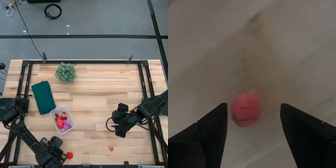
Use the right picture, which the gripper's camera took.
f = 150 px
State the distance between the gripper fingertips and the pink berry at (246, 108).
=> 0.6cm.
